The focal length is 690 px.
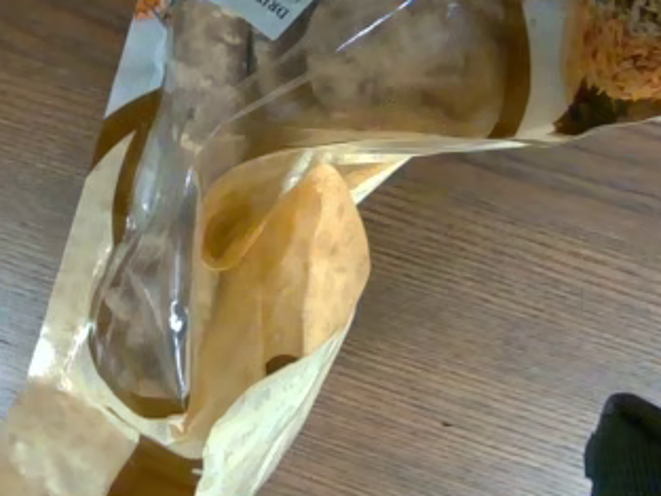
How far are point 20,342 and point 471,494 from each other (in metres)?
0.144

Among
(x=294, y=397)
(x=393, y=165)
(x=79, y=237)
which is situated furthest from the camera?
(x=79, y=237)

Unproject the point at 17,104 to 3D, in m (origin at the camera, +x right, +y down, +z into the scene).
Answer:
(-0.091, -0.041, 0.187)

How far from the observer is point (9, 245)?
0.199 metres

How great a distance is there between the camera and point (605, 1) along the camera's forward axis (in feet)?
0.368

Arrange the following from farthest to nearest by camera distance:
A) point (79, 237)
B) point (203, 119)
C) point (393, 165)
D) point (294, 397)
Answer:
point (79, 237) → point (393, 165) → point (203, 119) → point (294, 397)

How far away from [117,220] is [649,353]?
150 millimetres

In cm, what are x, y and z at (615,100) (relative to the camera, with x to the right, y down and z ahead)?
(4.2, -2.2, 10.6)

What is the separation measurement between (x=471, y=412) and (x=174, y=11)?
137 mm

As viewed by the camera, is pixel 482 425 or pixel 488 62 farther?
pixel 482 425

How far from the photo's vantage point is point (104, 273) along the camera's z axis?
18.6cm

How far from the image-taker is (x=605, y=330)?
0.197 m

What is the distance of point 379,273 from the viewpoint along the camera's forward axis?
196 millimetres

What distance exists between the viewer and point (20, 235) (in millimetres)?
198

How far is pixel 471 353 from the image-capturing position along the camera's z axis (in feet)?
0.659

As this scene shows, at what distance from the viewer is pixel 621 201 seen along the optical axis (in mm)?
188

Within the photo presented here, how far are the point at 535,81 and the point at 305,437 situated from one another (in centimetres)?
13.4

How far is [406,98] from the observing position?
0.390ft

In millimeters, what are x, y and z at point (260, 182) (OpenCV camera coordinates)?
(-14, -13, 130)

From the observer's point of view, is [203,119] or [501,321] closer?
[203,119]

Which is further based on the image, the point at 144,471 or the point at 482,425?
the point at 482,425

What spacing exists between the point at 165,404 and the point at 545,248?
107mm

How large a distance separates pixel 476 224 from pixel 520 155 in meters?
0.022
